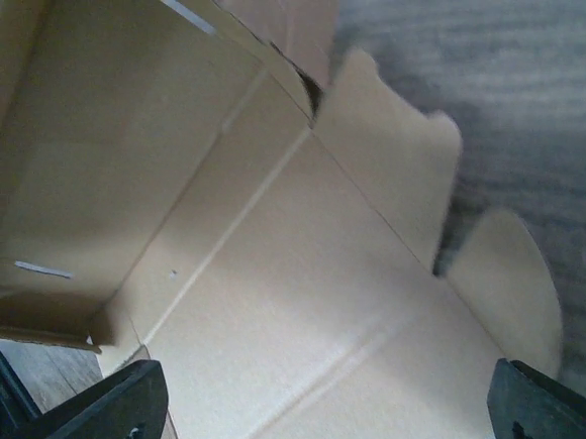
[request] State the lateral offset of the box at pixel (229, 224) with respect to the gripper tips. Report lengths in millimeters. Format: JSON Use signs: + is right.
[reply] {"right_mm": -52}
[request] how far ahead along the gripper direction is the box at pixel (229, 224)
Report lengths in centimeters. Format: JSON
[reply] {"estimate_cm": 12.2}
